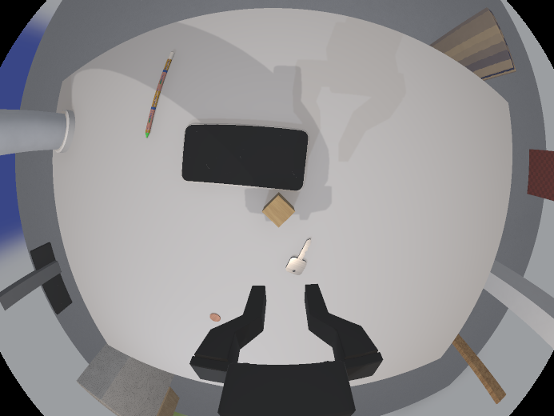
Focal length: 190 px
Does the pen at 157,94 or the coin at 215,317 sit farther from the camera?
The coin
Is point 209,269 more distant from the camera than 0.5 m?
No
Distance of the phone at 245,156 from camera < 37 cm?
Yes
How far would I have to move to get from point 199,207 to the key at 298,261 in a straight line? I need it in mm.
144 mm
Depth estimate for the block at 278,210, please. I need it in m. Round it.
0.21 m
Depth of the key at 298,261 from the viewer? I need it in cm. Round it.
24 cm
